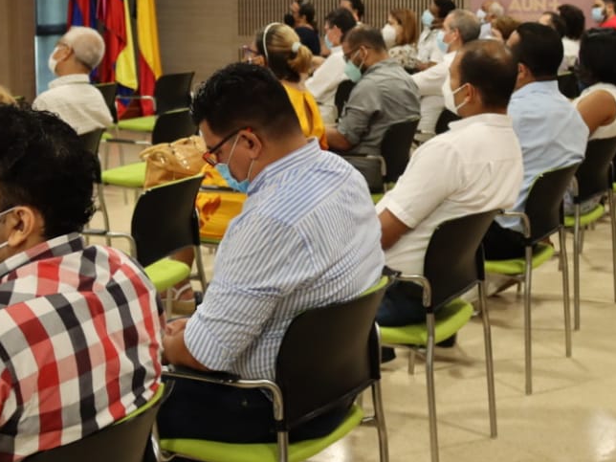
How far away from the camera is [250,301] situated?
2740 millimetres

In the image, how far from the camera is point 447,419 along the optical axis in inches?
170

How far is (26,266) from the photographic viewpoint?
6.76ft

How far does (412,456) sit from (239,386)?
1.42 meters

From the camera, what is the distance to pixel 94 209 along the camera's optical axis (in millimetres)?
2230

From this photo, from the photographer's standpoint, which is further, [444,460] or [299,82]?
[299,82]

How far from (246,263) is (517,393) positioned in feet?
6.96

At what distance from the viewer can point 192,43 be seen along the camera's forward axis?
12.9m

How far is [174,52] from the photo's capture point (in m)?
13.0

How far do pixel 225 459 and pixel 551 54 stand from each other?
9.37ft

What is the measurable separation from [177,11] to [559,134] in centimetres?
850

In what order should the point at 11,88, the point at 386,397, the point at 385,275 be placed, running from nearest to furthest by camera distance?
the point at 385,275
the point at 386,397
the point at 11,88

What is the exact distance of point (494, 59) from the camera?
13.3 feet

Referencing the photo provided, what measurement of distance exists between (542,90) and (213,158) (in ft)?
7.67

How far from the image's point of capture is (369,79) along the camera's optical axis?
235 inches

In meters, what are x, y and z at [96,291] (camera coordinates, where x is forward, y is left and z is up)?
(2.10, 0.37, -0.11)

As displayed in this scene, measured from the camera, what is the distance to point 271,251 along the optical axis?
8.98 ft

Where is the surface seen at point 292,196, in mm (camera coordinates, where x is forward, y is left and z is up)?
(2804, 38, 83)

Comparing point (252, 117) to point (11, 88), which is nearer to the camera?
point (252, 117)

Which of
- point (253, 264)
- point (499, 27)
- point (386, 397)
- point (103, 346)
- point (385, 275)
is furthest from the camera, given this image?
point (499, 27)

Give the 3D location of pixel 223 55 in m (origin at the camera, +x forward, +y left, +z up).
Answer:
(12.68, 0.92, 1.90)

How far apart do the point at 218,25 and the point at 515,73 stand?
29.2 ft

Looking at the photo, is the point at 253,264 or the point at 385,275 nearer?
the point at 253,264
